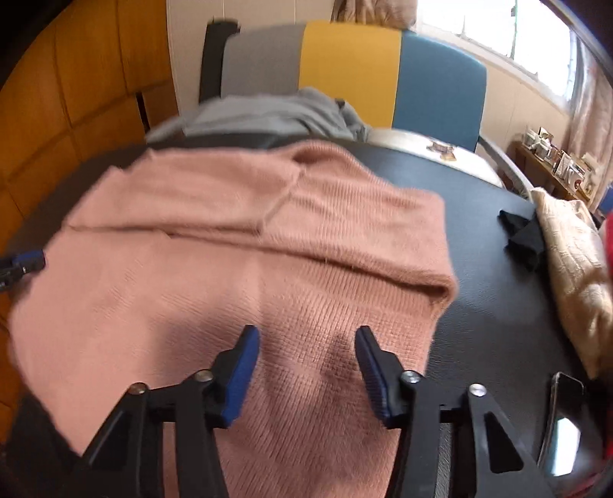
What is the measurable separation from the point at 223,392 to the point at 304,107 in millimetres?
823

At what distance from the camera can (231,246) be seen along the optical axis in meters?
0.19

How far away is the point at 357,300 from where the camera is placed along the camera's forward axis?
6.18 inches

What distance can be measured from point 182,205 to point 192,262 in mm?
74

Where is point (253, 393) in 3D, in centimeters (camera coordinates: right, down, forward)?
(-3.1, 7.6, 12.7)

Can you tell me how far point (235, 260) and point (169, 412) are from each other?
13.5 cm

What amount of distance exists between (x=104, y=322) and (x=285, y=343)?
15.8 cm

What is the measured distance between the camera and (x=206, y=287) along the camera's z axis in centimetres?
16.7

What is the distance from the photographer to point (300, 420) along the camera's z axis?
0.12 meters

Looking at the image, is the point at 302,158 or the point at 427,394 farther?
the point at 302,158

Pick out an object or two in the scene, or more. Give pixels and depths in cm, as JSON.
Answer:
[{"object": "dark leathery table", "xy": [494, 307], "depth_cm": 17.8}, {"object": "ribbed pink knit sweater", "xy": [237, 275], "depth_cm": 17.4}]

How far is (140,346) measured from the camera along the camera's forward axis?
138mm

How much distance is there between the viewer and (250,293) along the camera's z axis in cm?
16.4

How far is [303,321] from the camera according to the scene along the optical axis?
150 mm

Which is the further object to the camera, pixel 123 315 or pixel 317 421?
pixel 123 315

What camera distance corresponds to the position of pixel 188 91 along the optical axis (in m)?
1.03

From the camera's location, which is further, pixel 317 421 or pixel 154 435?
pixel 317 421

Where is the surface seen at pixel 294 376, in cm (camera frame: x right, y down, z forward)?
(-0.6, 6.4, 13.0)
